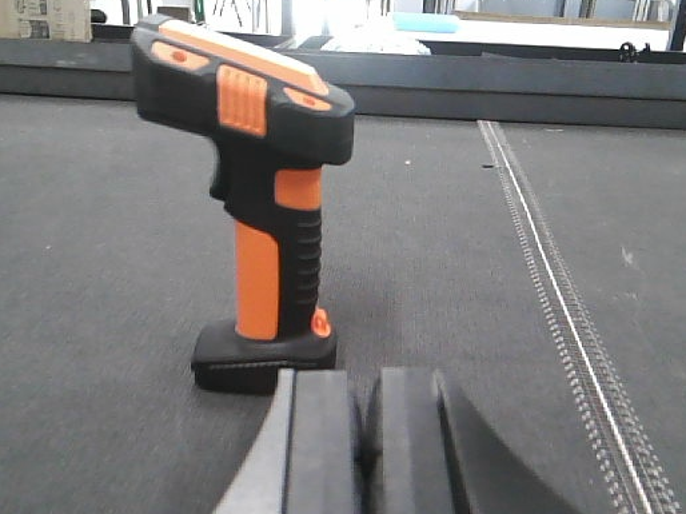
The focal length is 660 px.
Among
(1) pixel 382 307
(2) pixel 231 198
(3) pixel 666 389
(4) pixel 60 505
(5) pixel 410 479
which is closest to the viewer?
(5) pixel 410 479

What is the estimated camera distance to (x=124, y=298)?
1.456ft

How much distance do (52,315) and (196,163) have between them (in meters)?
0.309

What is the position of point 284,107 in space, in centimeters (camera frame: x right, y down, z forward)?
(-2.6, -6.6, 28.9)

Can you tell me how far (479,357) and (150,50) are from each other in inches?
9.78

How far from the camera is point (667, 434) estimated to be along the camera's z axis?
33.8 cm

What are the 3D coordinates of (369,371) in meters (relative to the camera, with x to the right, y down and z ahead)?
(0.015, 0.066, 0.380)

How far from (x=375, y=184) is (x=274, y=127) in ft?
1.234

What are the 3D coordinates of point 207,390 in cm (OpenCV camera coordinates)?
(-7.2, 7.1, 35.6)

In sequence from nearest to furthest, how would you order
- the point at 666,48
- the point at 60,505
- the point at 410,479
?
the point at 410,479 → the point at 60,505 → the point at 666,48

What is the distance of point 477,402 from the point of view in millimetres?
358

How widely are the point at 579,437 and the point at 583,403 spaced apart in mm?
28

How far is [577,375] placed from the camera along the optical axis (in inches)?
15.03

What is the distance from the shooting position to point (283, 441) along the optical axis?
96 mm

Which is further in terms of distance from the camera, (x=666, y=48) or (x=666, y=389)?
(x=666, y=48)

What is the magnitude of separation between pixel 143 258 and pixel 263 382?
193 mm

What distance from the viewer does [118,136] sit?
0.783 metres

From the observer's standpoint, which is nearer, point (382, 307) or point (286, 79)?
point (286, 79)

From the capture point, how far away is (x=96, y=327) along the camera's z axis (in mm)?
411

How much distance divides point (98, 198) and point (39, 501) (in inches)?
14.37

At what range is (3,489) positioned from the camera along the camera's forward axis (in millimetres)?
292

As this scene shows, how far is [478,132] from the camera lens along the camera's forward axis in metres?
0.851
